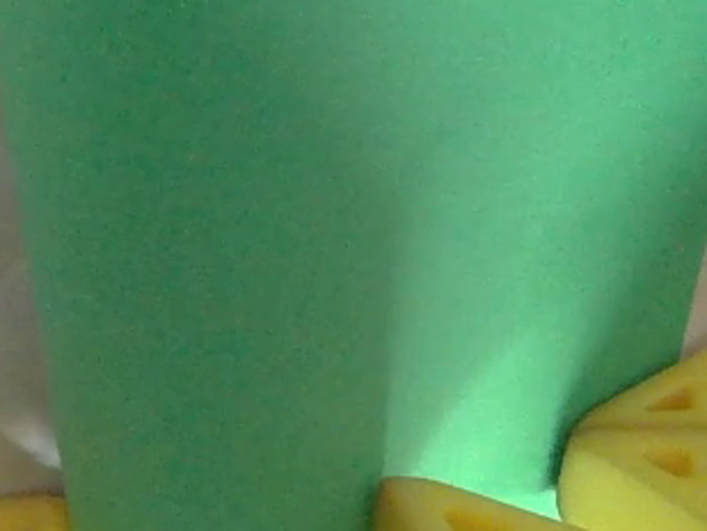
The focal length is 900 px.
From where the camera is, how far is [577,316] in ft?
0.38

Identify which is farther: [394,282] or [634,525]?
[634,525]

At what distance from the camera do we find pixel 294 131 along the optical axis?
76 mm

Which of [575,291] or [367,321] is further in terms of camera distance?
[575,291]

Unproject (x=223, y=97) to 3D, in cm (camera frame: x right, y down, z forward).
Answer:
(-1.0, -1.3, 7.0)

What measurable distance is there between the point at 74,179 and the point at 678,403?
0.299ft

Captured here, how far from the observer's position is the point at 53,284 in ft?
0.24

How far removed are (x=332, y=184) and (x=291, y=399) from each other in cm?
2.2

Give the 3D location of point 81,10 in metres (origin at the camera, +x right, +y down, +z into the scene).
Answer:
(-0.019, -0.018, 0.061)

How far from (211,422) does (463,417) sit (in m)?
0.04

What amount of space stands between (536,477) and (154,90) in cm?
8.2

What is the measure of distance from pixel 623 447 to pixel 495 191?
0.04 m

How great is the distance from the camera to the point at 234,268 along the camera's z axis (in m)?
0.08

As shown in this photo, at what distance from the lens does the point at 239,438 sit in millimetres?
87

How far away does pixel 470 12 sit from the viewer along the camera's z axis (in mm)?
82

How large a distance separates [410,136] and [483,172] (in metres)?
0.01

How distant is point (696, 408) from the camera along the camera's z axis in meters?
0.12

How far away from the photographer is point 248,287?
8.0cm

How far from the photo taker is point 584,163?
0.334 feet

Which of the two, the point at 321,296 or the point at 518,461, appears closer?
the point at 321,296

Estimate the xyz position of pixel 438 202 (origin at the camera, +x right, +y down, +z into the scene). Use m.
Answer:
(0.008, -0.006, 0.091)
